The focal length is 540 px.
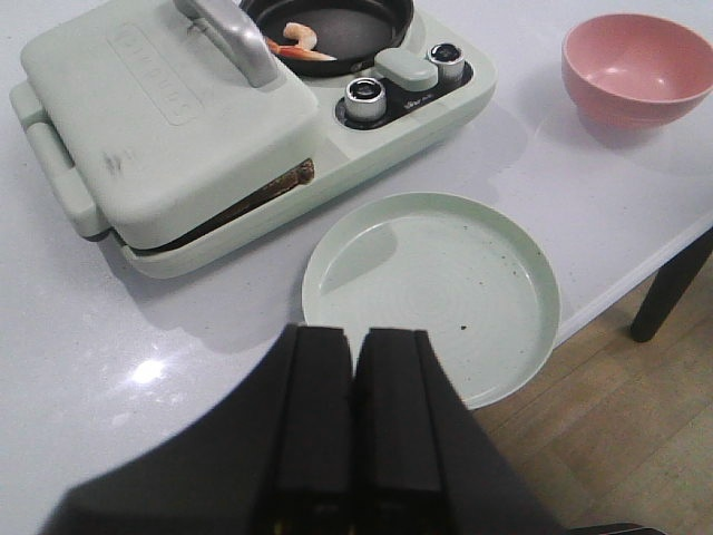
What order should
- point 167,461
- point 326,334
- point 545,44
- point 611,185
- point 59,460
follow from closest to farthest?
point 167,461 → point 326,334 → point 59,460 → point 611,185 → point 545,44

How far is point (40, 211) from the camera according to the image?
480 mm

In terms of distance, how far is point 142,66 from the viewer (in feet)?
1.387

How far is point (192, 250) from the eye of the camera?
1.260 ft

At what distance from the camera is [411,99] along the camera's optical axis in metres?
0.464

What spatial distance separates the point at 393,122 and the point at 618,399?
100.4cm

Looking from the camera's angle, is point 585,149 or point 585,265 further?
point 585,149

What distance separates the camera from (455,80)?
1.564ft

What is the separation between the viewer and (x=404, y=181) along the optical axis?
0.488 metres

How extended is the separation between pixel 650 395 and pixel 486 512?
4.300ft

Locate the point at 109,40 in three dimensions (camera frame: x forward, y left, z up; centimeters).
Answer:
(44.7, 20.1, 16.4)

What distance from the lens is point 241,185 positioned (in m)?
0.375

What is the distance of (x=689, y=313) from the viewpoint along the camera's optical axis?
51.01 inches

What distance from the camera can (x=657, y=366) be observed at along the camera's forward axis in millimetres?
1224

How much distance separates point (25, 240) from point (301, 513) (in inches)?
18.76

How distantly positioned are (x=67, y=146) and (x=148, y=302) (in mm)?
128

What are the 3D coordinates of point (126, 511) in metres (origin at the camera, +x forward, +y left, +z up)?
(0.060, 0.025, -0.029)

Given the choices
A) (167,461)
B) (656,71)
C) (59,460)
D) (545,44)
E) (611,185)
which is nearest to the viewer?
(167,461)

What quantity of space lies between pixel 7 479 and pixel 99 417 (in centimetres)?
6.3

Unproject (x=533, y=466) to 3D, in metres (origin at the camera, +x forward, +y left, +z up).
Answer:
(1.098, -0.350, -0.446)

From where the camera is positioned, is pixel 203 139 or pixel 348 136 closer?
pixel 203 139

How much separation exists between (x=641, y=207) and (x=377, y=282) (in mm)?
235
